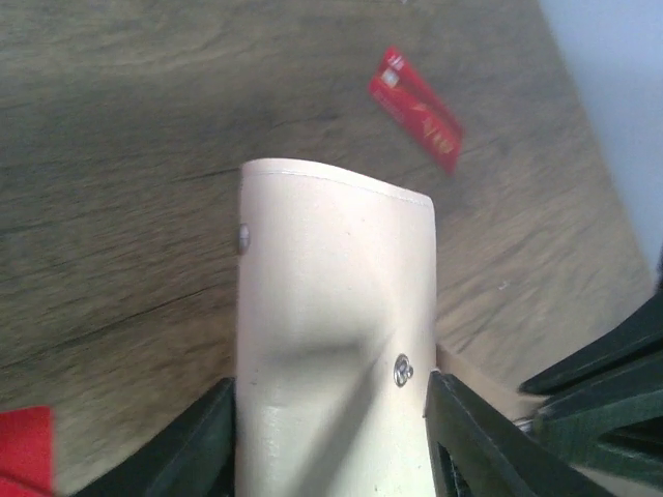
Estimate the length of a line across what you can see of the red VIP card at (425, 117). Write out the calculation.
Physical size ≈ 8.4 cm
Opposite edges: (379, 66), (458, 153)
Size in pixels = √((458 − 379)² + (153 − 66)²) = 118 px
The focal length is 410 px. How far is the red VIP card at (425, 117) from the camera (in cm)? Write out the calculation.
Depth = focal length × physical size ÷ size in pixels = 410 × 8.4 ÷ 118 = 29.2 cm
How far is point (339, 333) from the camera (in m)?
0.091
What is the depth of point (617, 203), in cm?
49.1
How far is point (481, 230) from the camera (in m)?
0.290
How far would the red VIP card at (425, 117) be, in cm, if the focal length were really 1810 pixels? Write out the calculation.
Depth = focal length × physical size ÷ size in pixels = 1810 × 8.4 ÷ 118 = 128.8 cm
